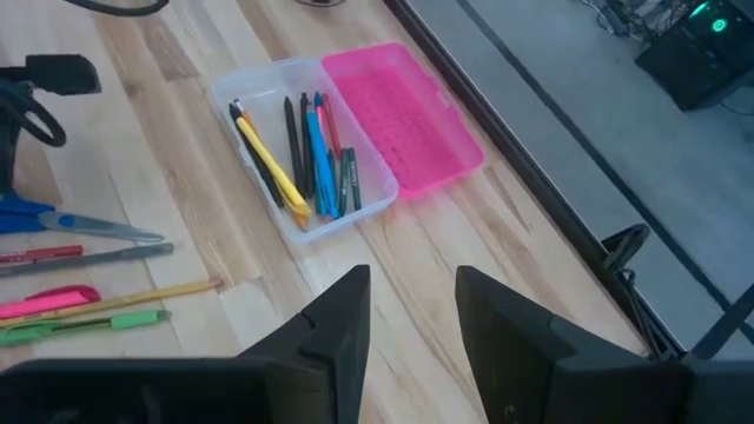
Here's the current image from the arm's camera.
### Is pulling the yellow marker at <299, 207> to the right in the photo a way to move it away from the green pen at <19, 335>?
Yes

### I want a half-size crop that excludes the green pen at <19, 335>. Which half do I discard, right or left?
Left

### After rotating the frame by 180°, which direction from the yellow marker at <299, 207>, right or left, would you look to find the pink highlighter at <61, 298>?
Right

### Scanning the photo bottom row first and moving up, which gets encountered later, the yellow marker at <299, 207> or the green pen at <19, 335>?
The yellow marker

### If the robot turns its camera a little to the left, does the pink highlighter at <61, 298> move toward the middle of the view?
Yes

